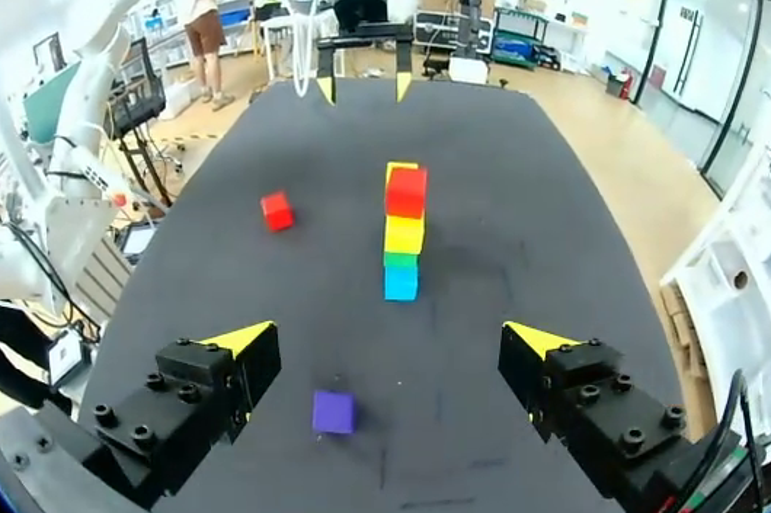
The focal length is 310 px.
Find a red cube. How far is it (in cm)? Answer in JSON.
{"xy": [277, 208], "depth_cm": 34.1}
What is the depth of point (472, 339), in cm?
26.8
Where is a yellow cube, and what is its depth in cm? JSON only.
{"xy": [402, 230], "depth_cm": 25.2}
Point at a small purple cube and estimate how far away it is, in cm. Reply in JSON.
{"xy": [335, 407], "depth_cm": 19.4}
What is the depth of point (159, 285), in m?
0.284
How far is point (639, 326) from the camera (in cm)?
26.4
